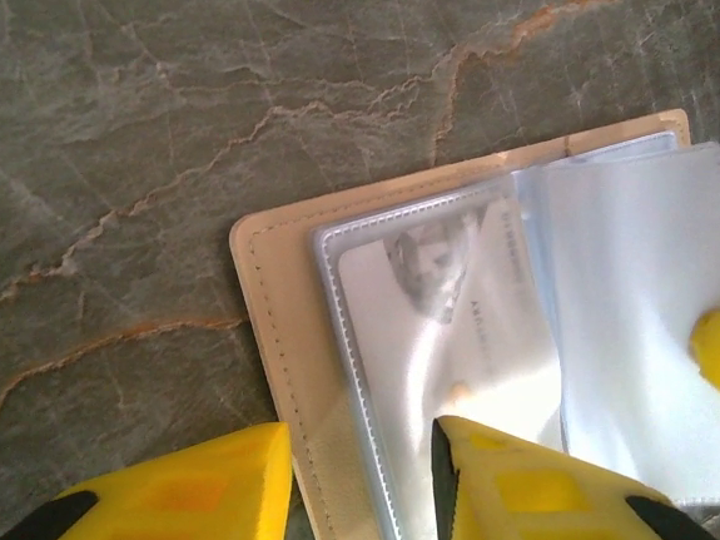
Query: Work out whether the spot at pixel (x=5, y=456) or the portrait seen at (x=430, y=261) is the more distant one.
Result: The portrait seen at (x=430, y=261)
Query: From where this photo was taken, how far away is the spot at pixel (x=108, y=9) (cm)?
Result: 8.4 centimetres
Query: Please give distance of the spot at pixel (x=108, y=9) from the portrait seen at (x=430, y=261). Answer in cm.
Result: 7.7 centimetres
Query: Now determine: the spot at pixel (x=706, y=13) or the spot at pixel (x=200, y=465), which is farther from the camera?
Result: The spot at pixel (x=706, y=13)
